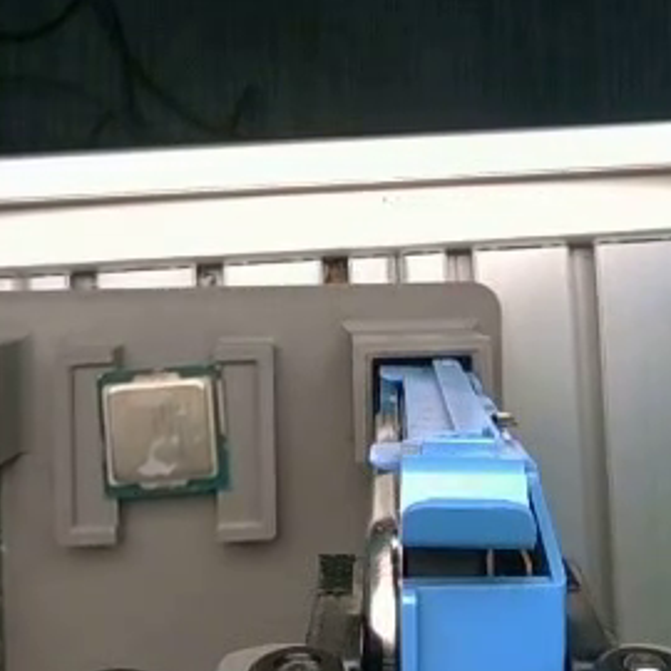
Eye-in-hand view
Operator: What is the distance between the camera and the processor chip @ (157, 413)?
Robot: roughly 11.5 inches
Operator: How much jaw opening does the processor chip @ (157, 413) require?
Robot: roughly 1.4 inches
